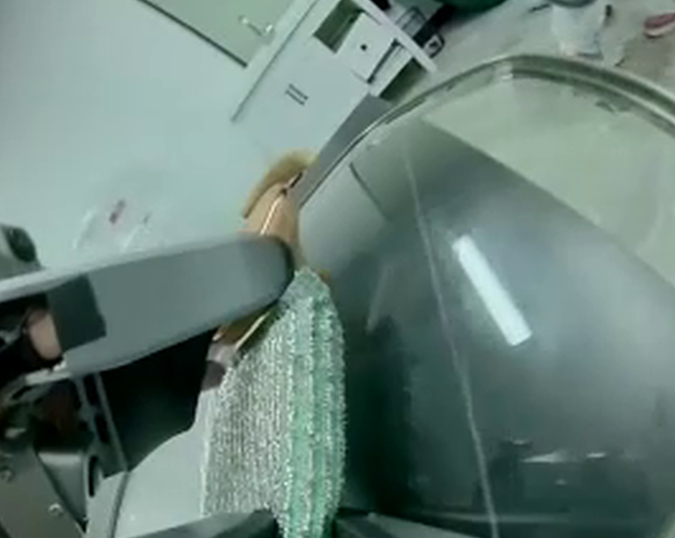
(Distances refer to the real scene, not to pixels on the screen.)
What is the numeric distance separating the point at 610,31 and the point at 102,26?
277.8 cm

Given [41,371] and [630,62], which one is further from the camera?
[630,62]

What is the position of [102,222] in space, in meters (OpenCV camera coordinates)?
(-1.676, -0.376, 2.483)

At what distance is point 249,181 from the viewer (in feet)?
9.466

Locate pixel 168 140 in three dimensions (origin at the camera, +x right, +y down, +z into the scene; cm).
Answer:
(-120.4, -95.5, 259.7)

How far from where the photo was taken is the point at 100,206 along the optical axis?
248.2 centimetres

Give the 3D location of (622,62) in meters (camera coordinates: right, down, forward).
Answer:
(0.960, -0.721, 1.083)

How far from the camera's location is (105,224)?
8.172 ft

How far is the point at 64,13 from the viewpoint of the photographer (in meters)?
1.979

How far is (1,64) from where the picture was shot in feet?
6.534

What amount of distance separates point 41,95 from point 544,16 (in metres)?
3.070

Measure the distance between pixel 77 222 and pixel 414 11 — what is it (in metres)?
2.876

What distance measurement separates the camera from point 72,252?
2.845 m

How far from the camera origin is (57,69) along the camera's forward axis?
2.141 metres

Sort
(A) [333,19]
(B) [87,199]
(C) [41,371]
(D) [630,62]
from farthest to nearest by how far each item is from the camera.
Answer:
(B) [87,199] → (A) [333,19] → (D) [630,62] → (C) [41,371]

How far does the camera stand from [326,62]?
6.702ft

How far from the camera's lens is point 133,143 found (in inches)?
99.99

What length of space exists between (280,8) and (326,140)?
1.023 metres

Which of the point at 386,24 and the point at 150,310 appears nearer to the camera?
the point at 150,310

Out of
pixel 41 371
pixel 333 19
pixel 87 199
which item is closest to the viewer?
pixel 41 371

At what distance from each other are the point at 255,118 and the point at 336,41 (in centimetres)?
62.3

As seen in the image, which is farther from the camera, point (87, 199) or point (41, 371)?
point (87, 199)

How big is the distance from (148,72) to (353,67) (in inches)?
55.08
